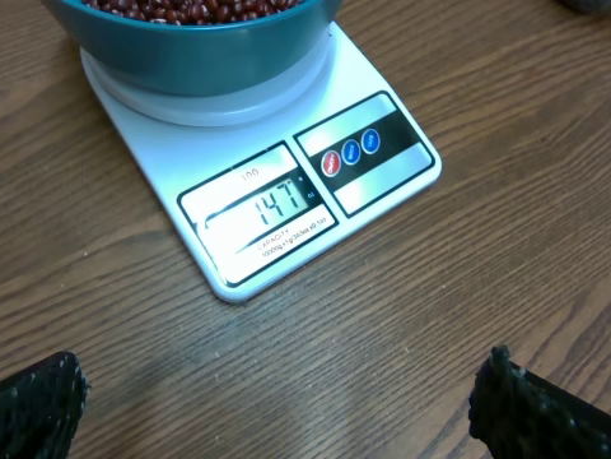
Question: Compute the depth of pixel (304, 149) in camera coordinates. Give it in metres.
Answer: 0.231m.

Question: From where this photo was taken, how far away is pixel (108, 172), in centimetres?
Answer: 23.1cm.

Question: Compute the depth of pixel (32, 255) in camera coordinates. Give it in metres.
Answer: 0.209m.

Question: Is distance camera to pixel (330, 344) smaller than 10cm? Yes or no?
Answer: No.

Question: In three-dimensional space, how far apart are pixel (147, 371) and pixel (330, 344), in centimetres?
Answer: 9.2cm.

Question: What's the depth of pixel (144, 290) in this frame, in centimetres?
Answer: 21.1cm.

